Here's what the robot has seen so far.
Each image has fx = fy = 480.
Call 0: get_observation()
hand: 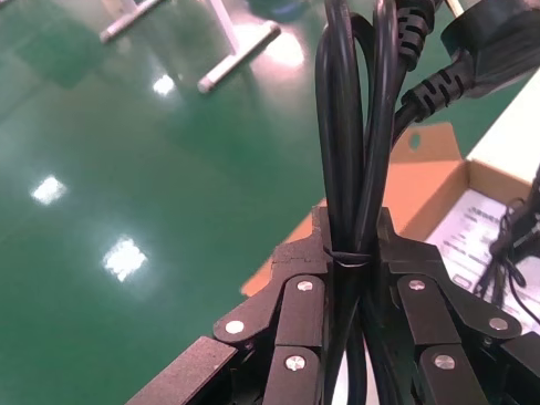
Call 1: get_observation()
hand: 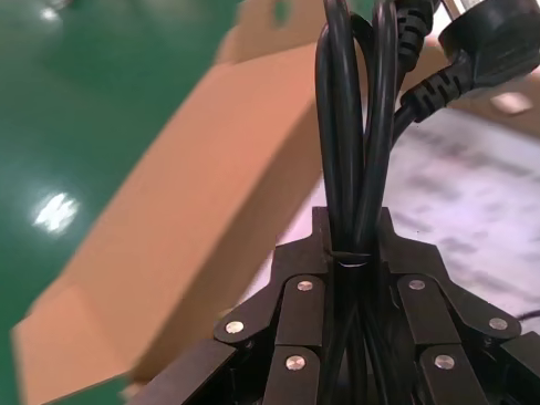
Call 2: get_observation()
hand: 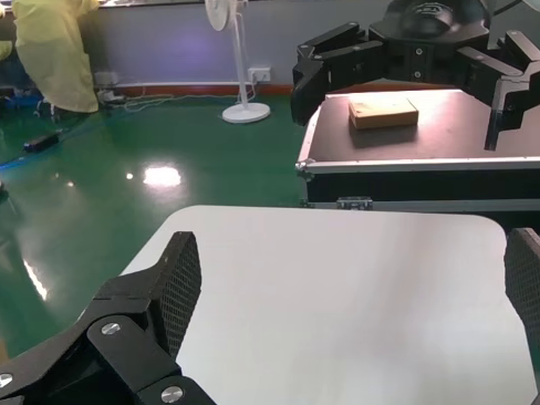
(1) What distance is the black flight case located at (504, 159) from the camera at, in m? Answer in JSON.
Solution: {"value_m": 1.51}
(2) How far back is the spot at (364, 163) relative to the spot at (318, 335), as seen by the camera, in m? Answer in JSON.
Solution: {"value_m": 1.01}
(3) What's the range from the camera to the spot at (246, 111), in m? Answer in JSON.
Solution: {"value_m": 3.57}
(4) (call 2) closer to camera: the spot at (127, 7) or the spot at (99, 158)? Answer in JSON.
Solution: {"value": "spot at (99, 158)"}
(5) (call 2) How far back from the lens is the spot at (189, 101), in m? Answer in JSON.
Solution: {"value_m": 4.01}
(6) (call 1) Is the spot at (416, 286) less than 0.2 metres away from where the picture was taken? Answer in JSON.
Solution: {"value": true}
